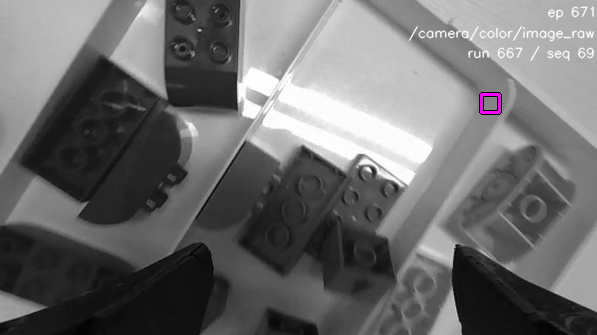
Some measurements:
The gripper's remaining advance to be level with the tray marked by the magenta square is 115 mm.
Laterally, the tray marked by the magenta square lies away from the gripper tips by 84 mm right.
